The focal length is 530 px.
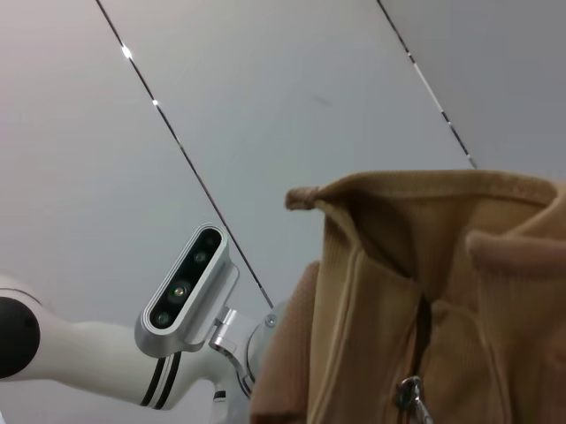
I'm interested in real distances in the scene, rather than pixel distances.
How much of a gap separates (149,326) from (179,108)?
0.541 metres

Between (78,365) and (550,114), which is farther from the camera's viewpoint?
(550,114)

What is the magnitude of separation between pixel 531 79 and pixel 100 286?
65.6 centimetres

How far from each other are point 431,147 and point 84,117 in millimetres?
540

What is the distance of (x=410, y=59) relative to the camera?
89.4 cm

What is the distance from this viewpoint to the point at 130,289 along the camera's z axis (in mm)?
750

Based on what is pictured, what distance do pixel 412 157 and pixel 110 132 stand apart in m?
0.471

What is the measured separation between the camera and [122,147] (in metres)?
0.772

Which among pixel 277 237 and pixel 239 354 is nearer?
pixel 239 354

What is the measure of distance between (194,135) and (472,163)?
0.458 metres

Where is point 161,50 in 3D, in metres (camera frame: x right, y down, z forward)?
(-0.190, -0.243, 0.804)

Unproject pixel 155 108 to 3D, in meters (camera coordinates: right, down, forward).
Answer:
(-0.197, -0.155, 0.791)

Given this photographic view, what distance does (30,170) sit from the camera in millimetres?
739

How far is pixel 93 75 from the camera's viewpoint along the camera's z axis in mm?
776

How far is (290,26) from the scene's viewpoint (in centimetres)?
85.8

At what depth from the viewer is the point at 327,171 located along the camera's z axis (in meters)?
0.844

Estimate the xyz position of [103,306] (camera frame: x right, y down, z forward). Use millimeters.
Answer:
(-253, 128, 738)

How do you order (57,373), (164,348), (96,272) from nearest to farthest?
(164,348) < (57,373) < (96,272)

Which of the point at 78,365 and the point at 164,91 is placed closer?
the point at 78,365

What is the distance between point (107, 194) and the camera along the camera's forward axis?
0.759m

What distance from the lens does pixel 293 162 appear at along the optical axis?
32.77 inches

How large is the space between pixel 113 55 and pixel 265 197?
0.303m

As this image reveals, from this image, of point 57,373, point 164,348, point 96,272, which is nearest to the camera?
point 164,348
